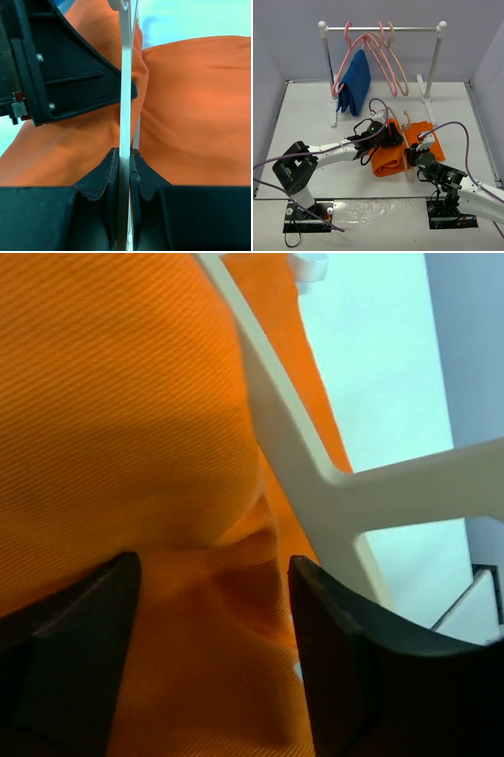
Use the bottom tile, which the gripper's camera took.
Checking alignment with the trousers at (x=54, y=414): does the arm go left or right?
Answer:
Left.
